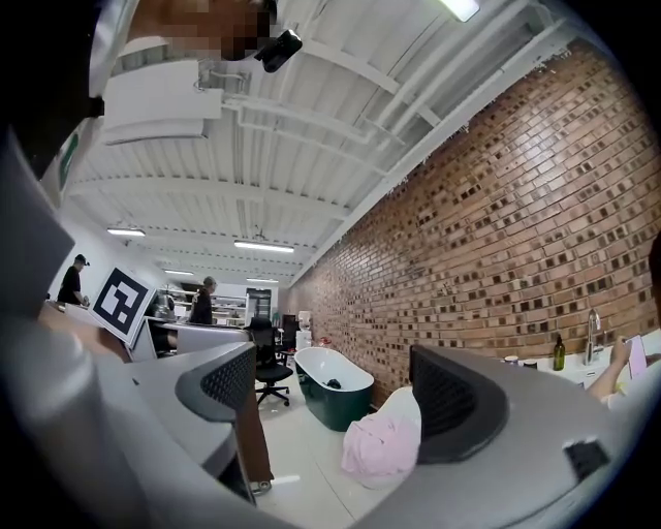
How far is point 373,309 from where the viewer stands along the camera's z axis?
1676mm

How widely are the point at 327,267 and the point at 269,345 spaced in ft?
5.66

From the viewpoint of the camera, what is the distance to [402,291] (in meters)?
1.34

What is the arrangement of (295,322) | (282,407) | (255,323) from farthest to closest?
(295,322)
(255,323)
(282,407)

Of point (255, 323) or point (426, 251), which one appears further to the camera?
point (255, 323)

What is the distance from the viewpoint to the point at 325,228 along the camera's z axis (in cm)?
321.0

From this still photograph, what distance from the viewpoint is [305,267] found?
4.56m

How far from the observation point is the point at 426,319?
1.08m

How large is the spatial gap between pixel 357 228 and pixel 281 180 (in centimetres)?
126.7

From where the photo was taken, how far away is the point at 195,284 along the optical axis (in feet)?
16.14

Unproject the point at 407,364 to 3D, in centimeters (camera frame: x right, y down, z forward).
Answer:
(63.1, 84.7, 115.3)

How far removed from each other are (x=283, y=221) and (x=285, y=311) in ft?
13.29

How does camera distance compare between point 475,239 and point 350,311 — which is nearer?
point 475,239

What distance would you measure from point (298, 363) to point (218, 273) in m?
5.39

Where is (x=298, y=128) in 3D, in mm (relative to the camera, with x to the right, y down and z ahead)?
(-365, -1412, 1257)

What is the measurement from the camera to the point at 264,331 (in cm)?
213.0

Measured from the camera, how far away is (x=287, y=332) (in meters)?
3.55
